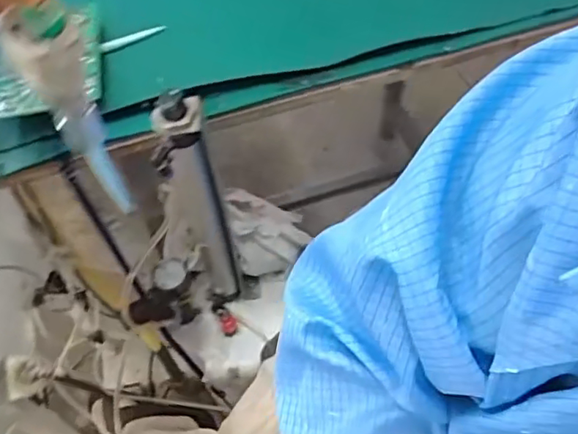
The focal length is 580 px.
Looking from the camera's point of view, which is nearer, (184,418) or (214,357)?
(214,357)

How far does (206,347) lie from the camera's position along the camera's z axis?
695mm

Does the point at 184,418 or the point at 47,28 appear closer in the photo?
the point at 47,28

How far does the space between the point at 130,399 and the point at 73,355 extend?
0.303m

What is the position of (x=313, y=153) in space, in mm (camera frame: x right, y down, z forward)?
(60, -159, 1449)

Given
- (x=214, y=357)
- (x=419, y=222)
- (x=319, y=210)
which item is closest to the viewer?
(x=419, y=222)

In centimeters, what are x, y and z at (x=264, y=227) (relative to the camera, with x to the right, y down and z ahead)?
(-3.1, 1.3, 70.3)

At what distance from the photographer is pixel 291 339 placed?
0.324 m

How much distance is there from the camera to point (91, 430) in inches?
37.02

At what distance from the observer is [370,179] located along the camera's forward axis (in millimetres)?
1227

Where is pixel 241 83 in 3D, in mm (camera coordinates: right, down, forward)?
(-44, -124, 535)

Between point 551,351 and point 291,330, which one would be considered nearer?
point 551,351

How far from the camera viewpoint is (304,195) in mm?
1221

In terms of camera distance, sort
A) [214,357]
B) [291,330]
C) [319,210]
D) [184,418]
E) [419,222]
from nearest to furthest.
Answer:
[419,222] → [291,330] → [214,357] → [184,418] → [319,210]

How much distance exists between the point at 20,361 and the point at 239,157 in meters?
0.873

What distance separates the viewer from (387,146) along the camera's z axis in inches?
58.39

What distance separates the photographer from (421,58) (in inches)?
22.09

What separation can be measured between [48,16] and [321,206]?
1120 millimetres

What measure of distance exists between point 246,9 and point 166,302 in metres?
0.453

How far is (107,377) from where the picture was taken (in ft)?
3.426

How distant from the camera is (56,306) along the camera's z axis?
85.9cm

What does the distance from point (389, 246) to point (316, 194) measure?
0.979 m

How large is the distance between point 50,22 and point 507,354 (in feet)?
0.706
